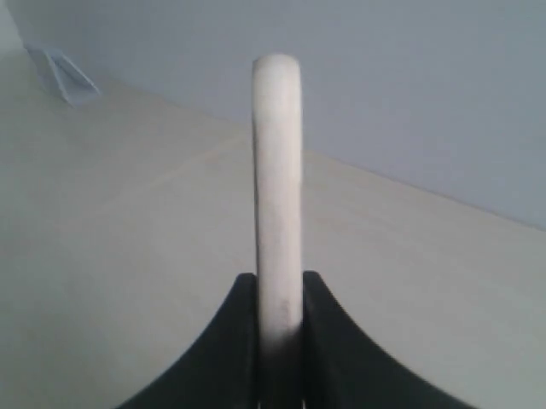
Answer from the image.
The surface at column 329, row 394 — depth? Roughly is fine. It's roughly 7 cm from the lens.
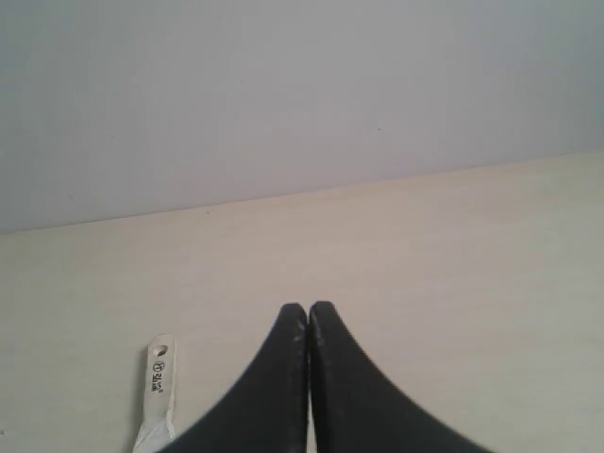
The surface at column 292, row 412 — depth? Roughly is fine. It's roughly 7 cm from the lens.
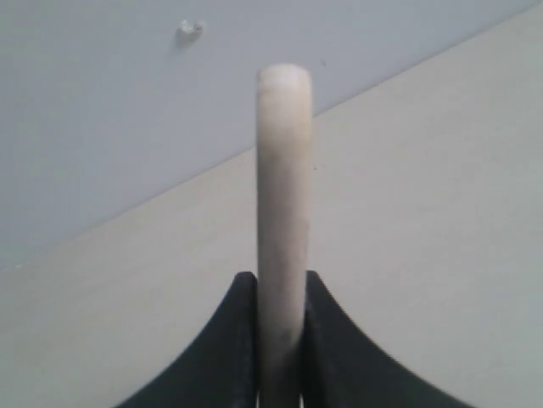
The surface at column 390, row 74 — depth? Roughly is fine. It's roughly 37 cm from the lens.
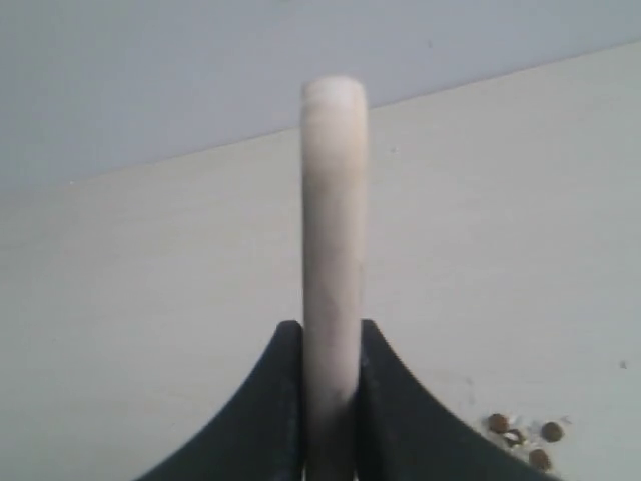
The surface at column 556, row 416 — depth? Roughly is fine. It's roughly 21 cm from the lens.
